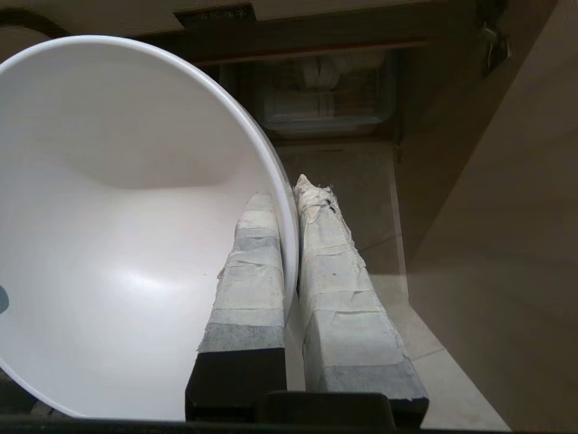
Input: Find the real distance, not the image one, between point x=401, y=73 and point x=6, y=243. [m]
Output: approx. 0.838 metres
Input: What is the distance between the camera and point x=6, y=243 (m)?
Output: approx. 0.141 metres
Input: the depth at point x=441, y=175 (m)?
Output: approx. 0.611 metres
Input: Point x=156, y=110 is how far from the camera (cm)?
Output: approx. 14.1 centimetres
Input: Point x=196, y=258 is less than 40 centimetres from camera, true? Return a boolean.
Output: true
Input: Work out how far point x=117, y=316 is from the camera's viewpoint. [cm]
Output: approx. 16.1 centimetres
